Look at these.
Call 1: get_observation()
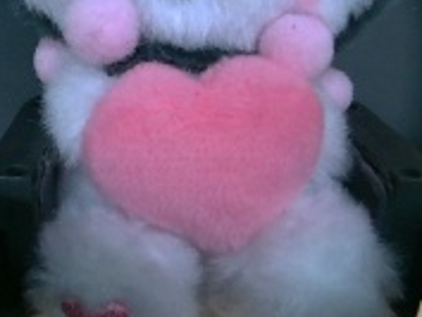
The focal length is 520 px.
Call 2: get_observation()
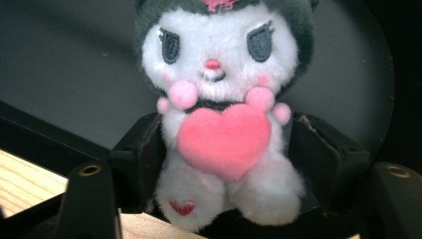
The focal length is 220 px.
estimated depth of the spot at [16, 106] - 4.8 inches.
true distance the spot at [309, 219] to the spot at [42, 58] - 6.7 inches.
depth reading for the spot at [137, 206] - 2.7 inches.
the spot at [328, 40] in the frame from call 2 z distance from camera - 4.8 inches.
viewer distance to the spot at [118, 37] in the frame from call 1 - 2.3 inches.
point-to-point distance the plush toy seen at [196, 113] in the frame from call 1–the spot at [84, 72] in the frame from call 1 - 0.6 inches.
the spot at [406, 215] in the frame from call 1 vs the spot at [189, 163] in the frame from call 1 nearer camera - The spot at [189, 163] in the frame from call 1.
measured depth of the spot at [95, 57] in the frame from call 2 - 4.7 inches.
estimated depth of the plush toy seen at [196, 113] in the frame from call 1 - 2.2 inches.
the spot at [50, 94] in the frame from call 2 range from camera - 4.7 inches.
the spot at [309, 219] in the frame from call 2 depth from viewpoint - 4.5 inches.
